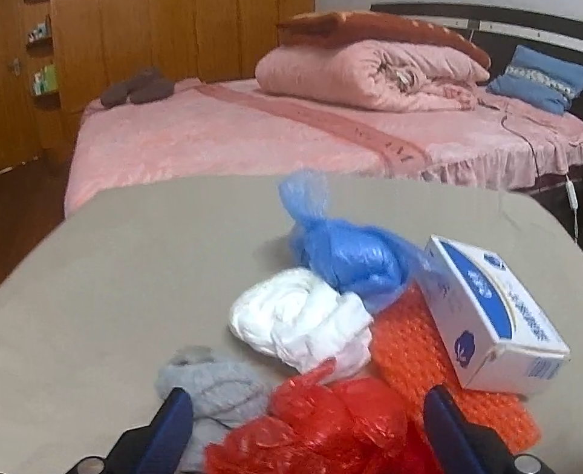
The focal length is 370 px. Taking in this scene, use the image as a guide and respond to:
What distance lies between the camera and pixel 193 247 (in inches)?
11.84

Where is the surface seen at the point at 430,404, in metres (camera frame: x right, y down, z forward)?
(0.042, 0.049, 0.096)

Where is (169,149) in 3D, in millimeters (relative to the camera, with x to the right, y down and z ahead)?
(-264, -196, 764)

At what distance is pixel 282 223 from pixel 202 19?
3081mm

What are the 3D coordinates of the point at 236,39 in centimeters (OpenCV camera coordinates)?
(-49.2, -175.3, 290.9)

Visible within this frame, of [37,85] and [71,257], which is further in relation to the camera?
[37,85]

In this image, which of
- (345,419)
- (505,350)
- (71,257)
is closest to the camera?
(345,419)

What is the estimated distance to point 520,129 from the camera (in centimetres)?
108.8

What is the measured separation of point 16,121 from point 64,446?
3.621 m

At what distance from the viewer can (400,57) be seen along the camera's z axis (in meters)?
1.030

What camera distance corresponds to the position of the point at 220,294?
24.6 centimetres

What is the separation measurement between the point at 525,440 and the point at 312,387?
0.366ft

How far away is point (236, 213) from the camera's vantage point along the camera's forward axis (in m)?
0.349

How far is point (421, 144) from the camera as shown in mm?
816

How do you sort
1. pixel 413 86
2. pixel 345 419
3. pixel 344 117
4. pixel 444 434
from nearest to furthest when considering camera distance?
1. pixel 444 434
2. pixel 345 419
3. pixel 344 117
4. pixel 413 86

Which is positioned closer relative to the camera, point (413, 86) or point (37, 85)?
point (413, 86)

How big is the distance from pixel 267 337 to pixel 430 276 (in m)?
0.092

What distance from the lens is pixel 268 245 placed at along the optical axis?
0.979 feet

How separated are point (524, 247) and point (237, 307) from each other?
265 millimetres

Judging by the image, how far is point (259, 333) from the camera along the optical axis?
18.1 centimetres

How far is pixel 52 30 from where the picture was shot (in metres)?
2.114

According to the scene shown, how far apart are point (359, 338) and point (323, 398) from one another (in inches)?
2.10

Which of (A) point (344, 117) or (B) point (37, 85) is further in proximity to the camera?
(B) point (37, 85)
